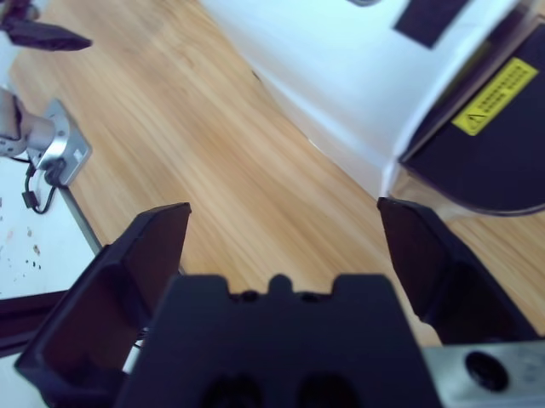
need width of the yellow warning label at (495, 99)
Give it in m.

roughly 0.014 meters

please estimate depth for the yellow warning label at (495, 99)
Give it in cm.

Maybe 12.8 centimeters.

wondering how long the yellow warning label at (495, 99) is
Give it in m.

It's 0.046 meters long.

